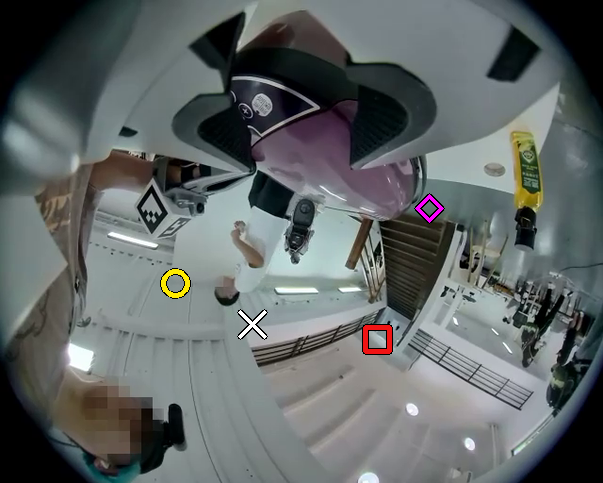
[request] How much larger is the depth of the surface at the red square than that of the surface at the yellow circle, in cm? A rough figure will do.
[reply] 369 cm
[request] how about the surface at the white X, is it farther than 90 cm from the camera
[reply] yep
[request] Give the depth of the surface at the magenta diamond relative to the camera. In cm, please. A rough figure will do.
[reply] 152 cm
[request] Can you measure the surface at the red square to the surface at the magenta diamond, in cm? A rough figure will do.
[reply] 714 cm
